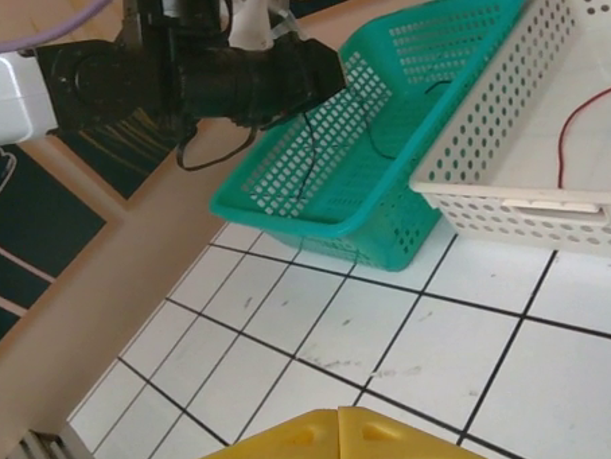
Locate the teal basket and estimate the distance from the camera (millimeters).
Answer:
(435, 59), 670 millimeters

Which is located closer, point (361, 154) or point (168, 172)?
point (361, 154)

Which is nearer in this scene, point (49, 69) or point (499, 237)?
point (49, 69)

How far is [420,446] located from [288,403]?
1.397ft

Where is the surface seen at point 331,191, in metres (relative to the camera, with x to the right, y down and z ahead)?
(0.034, -0.048, 0.674)

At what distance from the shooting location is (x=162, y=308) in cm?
74.4

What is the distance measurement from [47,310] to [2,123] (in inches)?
18.23

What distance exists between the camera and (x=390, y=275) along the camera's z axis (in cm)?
51.2

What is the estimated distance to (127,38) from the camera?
15.46 inches

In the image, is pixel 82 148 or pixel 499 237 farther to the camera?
pixel 82 148

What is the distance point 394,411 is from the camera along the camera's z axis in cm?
40.5

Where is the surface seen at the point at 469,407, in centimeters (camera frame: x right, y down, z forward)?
(11.7, 12.7, 37.1)

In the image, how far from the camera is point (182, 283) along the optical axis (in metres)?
0.76

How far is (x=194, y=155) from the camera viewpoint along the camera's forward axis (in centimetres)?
85.4

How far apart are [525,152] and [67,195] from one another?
59.2cm

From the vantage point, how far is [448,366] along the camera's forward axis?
0.40 metres

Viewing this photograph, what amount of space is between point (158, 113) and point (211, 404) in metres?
0.30

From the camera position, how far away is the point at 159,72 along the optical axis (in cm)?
38.2
